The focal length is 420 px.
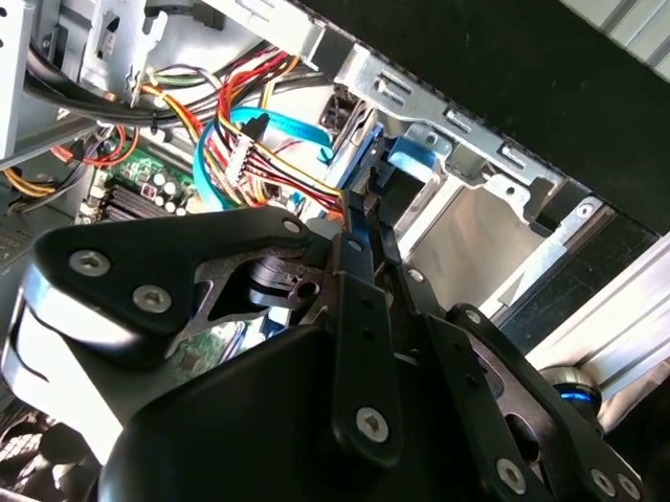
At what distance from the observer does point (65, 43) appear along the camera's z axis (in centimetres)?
27.8

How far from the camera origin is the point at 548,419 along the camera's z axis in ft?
0.309

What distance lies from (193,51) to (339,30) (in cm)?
20.4

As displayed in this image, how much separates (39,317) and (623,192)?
160 mm

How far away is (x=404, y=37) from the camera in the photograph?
0.116 meters

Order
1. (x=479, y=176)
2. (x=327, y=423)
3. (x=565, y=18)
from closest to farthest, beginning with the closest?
1. (x=327, y=423)
2. (x=565, y=18)
3. (x=479, y=176)

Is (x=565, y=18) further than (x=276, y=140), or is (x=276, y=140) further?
(x=276, y=140)

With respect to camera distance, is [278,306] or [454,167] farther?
[454,167]

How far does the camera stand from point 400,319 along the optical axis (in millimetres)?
112

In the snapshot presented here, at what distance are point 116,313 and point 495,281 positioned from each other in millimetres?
162

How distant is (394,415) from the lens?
6.9 cm

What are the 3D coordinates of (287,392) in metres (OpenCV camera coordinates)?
(-0.008, 0.025, 0.073)

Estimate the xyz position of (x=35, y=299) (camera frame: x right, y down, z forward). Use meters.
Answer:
(-0.050, 0.008, 0.068)

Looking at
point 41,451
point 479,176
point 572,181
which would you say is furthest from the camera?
point 41,451

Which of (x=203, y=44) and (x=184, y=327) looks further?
(x=203, y=44)

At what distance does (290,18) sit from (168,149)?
0.742 ft

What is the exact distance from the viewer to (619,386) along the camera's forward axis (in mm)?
408

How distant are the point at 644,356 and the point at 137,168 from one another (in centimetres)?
47.6

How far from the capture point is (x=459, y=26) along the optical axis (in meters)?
0.113

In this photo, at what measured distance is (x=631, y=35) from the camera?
263 millimetres

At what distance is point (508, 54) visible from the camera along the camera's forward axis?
0.381ft

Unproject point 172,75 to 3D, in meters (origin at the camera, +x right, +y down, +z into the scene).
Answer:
(-0.107, -0.115, 0.273)

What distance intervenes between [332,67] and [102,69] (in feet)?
0.596
